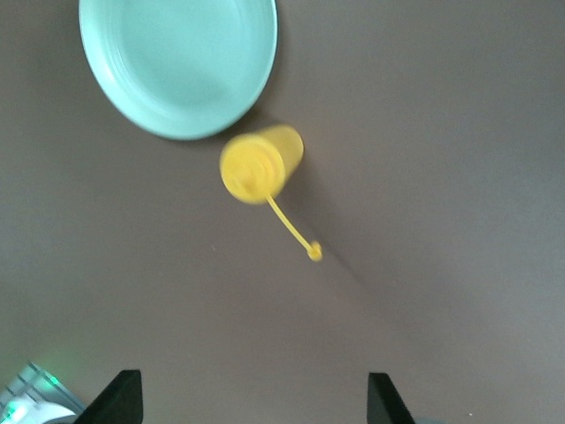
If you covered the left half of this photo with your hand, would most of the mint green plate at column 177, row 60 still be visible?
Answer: no
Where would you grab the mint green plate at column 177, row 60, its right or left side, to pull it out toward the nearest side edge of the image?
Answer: left
